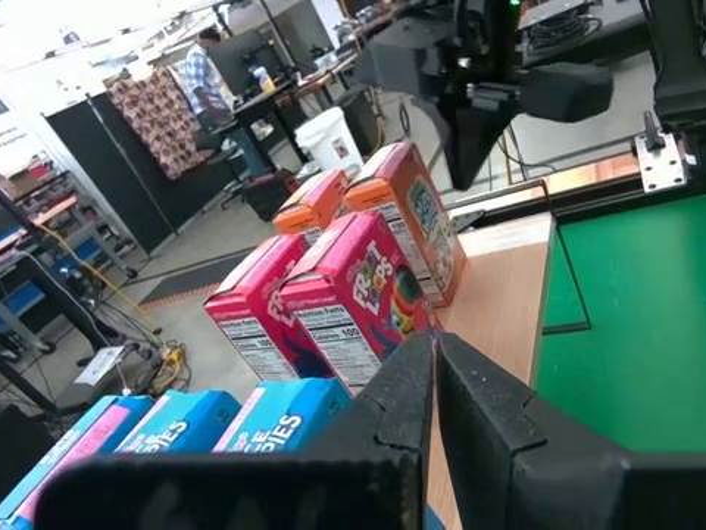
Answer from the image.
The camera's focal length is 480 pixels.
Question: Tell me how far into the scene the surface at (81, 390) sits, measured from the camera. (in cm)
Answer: 300.1cm.

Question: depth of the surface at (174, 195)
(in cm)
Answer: 540.5cm.

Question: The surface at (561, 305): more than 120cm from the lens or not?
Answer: No.

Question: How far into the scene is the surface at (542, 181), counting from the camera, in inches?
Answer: 31.1in.

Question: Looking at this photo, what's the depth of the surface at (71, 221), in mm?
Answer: 4782mm.

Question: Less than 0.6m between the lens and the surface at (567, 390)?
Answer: Yes.

